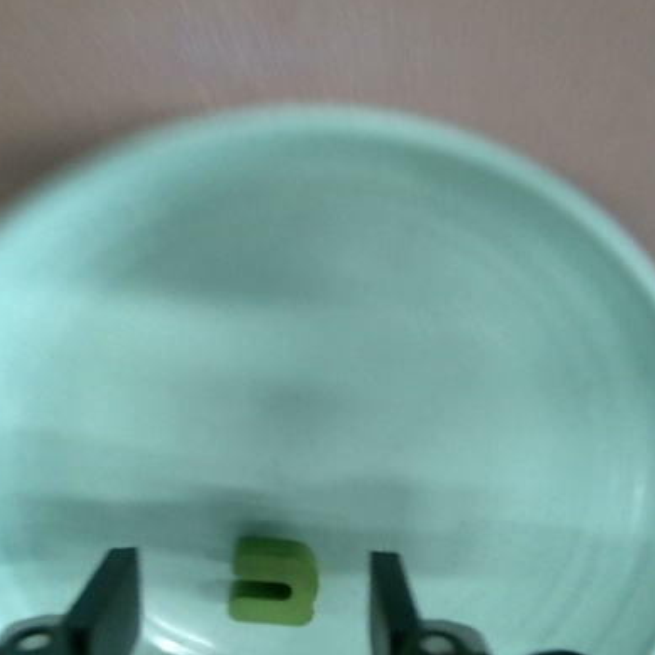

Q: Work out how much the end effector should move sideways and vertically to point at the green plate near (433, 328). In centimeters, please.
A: Right: 4.4 cm, then up: 6.4 cm.
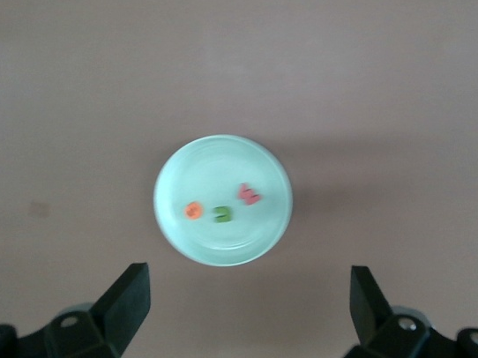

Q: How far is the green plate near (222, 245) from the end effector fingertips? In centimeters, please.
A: 37.9 cm.
